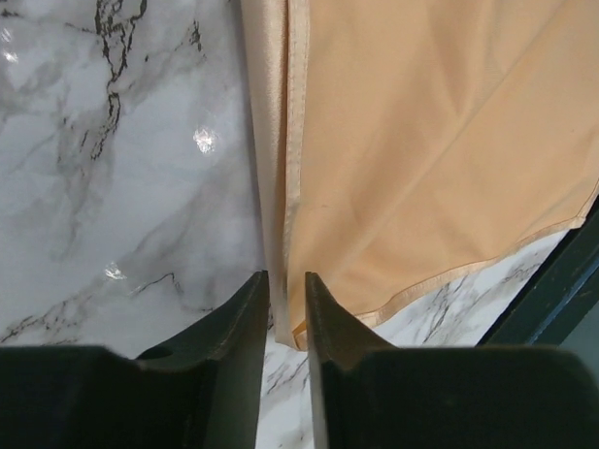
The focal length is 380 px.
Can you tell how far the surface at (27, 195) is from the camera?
That's 4.4 in.
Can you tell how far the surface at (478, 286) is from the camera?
That's 10.1 in.
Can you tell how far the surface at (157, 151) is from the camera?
That's 4.9 in.
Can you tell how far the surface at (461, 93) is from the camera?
That's 6.4 in.
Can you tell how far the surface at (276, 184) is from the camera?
That's 5.4 in.
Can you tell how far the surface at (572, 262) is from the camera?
That's 12.2 in.
